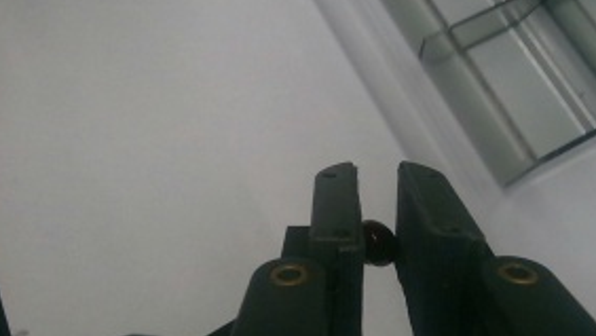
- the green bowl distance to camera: Not in frame.
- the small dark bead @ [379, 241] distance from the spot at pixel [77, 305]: 133 millimeters.
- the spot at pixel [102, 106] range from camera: 199 millimeters.
